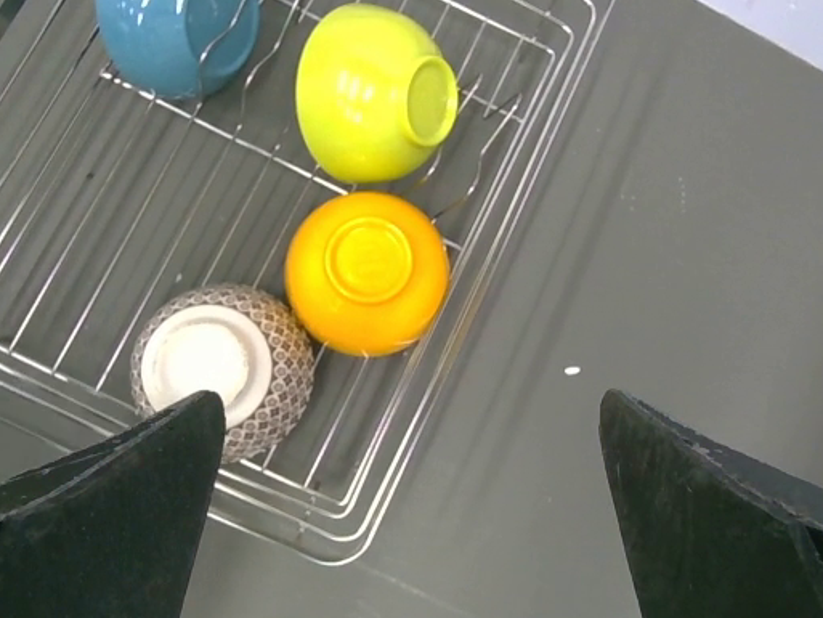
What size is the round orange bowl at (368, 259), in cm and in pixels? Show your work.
Actual span ≈ 10.4 cm
Edge pixels: (367, 191), (367, 355)
Apparent span = 355 - 191 = 164 px
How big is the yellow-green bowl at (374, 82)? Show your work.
Actual span ≈ 10.2 cm
Edge pixels: (377, 7), (377, 180)
Apparent span = 180 - 7 = 173 px
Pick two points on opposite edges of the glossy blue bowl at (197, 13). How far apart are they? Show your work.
Actual span ≈ 10.1 cm
Edge pixels: (97, 13), (259, 13)
Apparent span = 259 - 97 = 162 px
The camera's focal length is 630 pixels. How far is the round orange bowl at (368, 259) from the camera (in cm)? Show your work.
Distance from the camera = focal length · actual span / apparent span = 630 · 10.4 / 164 = 40.0 cm
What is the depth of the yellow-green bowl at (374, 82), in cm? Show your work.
Distance from the camera = focal length · actual span / apparent span = 630 · 10.2 / 173 = 37.1 cm
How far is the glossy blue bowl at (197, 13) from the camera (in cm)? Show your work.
Distance from the camera = focal length · actual span / apparent span = 630 · 10.1 / 162 = 39.3 cm
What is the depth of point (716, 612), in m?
0.092
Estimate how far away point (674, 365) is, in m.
0.481
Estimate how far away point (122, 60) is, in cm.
37.9
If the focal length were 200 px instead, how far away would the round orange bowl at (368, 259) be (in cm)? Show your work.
Distance from the camera = focal length · actual span / apparent span = 200 · 10.4 / 164 = 12.7 cm
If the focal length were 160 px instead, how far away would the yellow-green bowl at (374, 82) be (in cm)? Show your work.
Distance from the camera = focal length · actual span / apparent span = 160 · 10.2 / 173 = 9.4 cm
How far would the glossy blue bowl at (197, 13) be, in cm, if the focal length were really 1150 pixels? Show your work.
Distance from the camera = focal length · actual span / apparent span = 1150 · 10.1 / 162 = 71.7 cm
